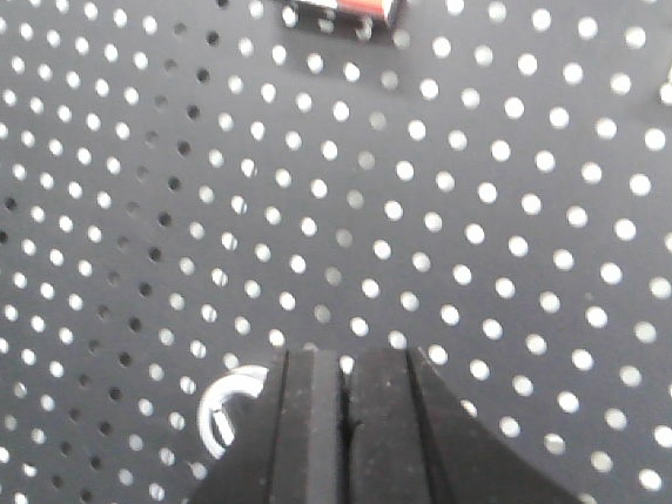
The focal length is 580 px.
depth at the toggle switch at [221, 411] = 26 centimetres
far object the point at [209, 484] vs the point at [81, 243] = The point at [81, 243]
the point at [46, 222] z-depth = 28 centimetres
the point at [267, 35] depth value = 25 centimetres
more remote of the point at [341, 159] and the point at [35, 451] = The point at [35, 451]
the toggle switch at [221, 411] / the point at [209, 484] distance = 19 centimetres
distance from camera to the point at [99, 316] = 28 centimetres
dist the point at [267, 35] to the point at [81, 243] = 13 centimetres
